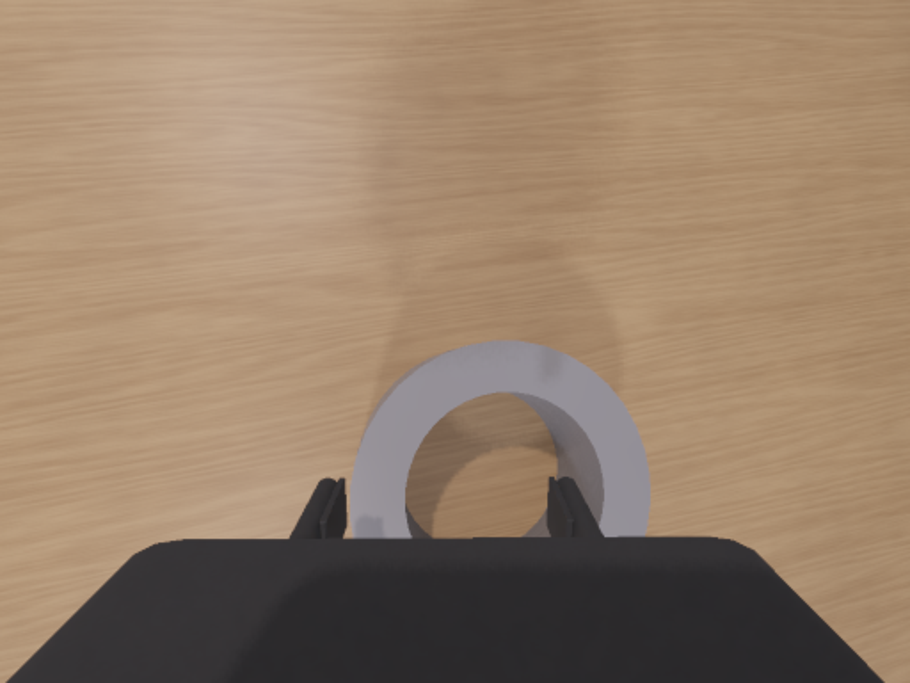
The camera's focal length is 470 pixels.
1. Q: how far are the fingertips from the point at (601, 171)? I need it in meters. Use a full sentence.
The separation between the fingertips and the point at (601, 171) measures 0.186 meters.
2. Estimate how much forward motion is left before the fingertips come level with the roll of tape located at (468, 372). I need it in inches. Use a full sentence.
Projected onto the approach axis, the distance from the fingertips to the roll of tape located at (468, 372) comes to 1.8 inches.
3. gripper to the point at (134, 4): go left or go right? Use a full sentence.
To reach the point at (134, 4), the hand has to go left.
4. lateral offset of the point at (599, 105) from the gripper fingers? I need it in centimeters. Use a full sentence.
The off-center distance of the point at (599, 105) from the gripper centerline is 7.9 centimeters to the right.
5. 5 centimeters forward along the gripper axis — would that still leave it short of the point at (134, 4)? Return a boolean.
True
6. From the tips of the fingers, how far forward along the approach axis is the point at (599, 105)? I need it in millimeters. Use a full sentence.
Along the gripper's pointing direction, the point at (599, 105) lies ahead of the fingertips by 139 millimeters.
